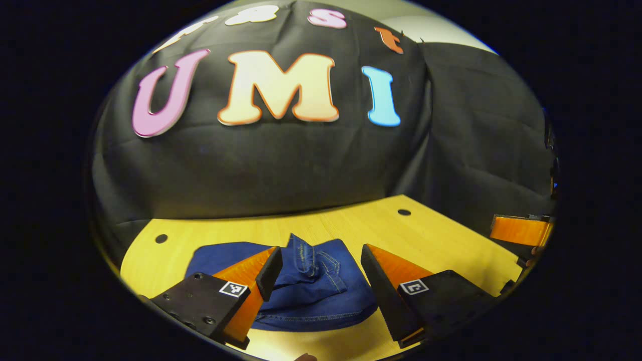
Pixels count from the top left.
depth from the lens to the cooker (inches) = cooker not visible
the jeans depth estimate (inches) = 8.3
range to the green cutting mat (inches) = not found
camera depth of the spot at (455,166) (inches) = 27.0
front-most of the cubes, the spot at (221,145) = no cubes in view
